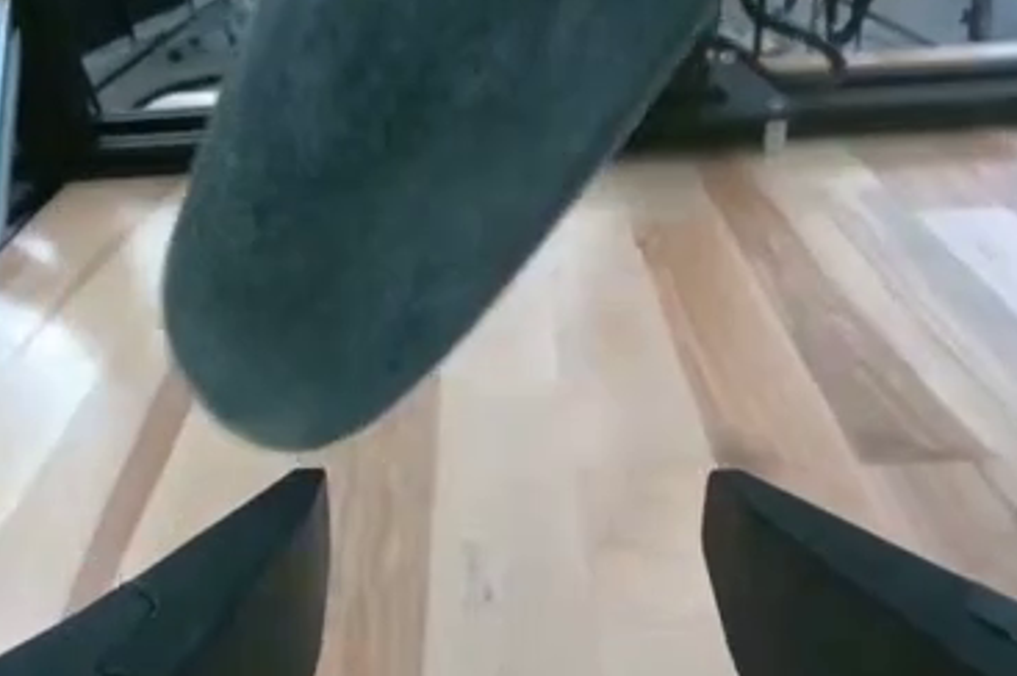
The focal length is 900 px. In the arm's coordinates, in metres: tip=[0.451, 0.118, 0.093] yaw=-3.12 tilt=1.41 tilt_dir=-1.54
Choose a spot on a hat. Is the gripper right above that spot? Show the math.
Hat: pixel (430, 92)
Spot straight below the gripper: (522, 502)
Gap right in the picture ≈ -0.009 m
Gap up in the picture ≈ -0.004 m
Picture right, in the arm's axes = (cos(yaw), sin(yaw)) = (cos(-3.12), sin(-3.12)) = (-1.000, -0.022)
Picture up, in the arm's axes = (-sin(yaw), cos(yaw)) = (0.022, -1.000)
Move = gap right × picture right + gap up × picture up = -0.009 × (-1.000, -0.022) + (-0.004) × (0.022, -1.000) = (0.009, 0.004) m
Target = tip + move = (0.451, 0.118) + (0.009, 0.004) = (0.460, 0.122) m
Distance to move = √(0.009² + 0.004²) = 0.010 m
Lined up (within 0.02 m)? 0.010 < 0.02, so yes
